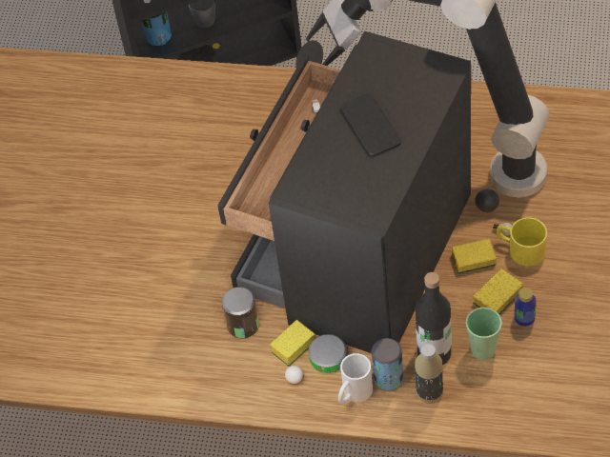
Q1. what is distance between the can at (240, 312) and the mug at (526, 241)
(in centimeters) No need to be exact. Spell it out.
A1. Seventy centimetres.

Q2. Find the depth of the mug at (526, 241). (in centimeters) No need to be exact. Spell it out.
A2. Three hundred ninety-seven centimetres.

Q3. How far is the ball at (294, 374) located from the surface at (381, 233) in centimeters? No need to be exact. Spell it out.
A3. Forty-nine centimetres.

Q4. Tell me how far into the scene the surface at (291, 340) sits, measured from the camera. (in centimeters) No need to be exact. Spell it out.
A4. Three hundred eighty-three centimetres.

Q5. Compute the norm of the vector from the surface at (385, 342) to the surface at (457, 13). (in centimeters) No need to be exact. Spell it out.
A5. Seventy-two centimetres.

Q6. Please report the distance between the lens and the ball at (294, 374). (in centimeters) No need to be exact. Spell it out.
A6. Three hundred seventy-eight centimetres.

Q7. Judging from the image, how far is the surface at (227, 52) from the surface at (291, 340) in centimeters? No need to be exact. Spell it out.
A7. One hundred eighty centimetres.

